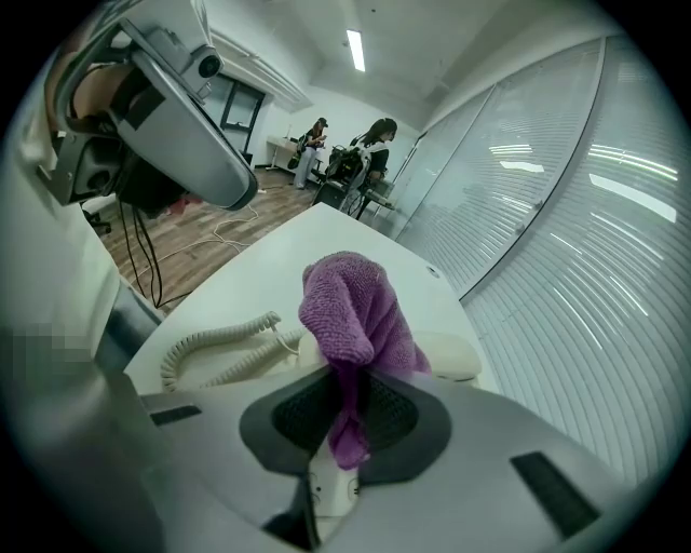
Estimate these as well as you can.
which one is more distant pixel x=296, y=161 or pixel x=211, y=325
Pixel x=296, y=161
which one is more distant pixel x=424, y=239 or pixel x=296, y=264
Pixel x=424, y=239
which one is more distant pixel x=303, y=135 or pixel x=425, y=267
Pixel x=303, y=135
What's the camera's distance to pixel x=292, y=356?
Around 0.161 m
Tell me how far it is between pixel x=424, y=239 and pixel x=296, y=161.
Around 3.464 m
